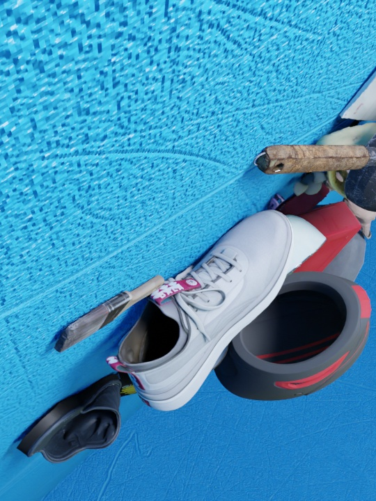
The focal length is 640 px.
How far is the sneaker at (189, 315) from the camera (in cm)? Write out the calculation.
Edges: (280, 213), (136, 390)
Physical size parallel to the image plane: about 24.9 cm
Size in the image = sqrt((280 - 136)^2 + (390 - 213)^2) = 228 px
Depth = focal length * physical size / size in the image = 640 * 24.9 / 228 = 69.9 cm
